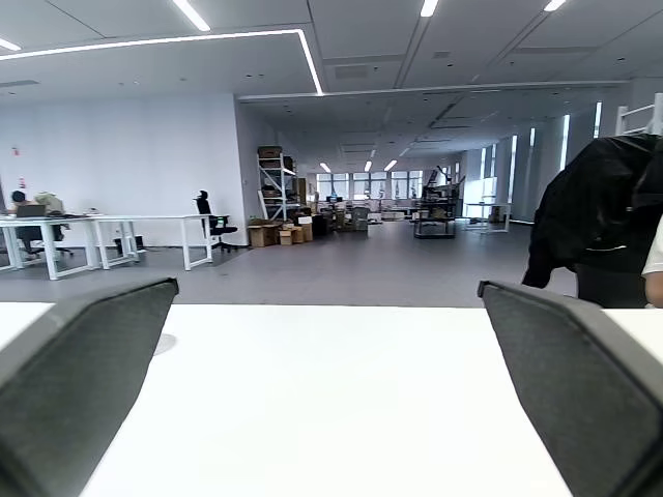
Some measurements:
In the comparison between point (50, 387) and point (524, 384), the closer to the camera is point (50, 387).
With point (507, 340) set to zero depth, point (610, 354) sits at -3.3 cm.
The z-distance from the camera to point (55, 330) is 5.7 cm.
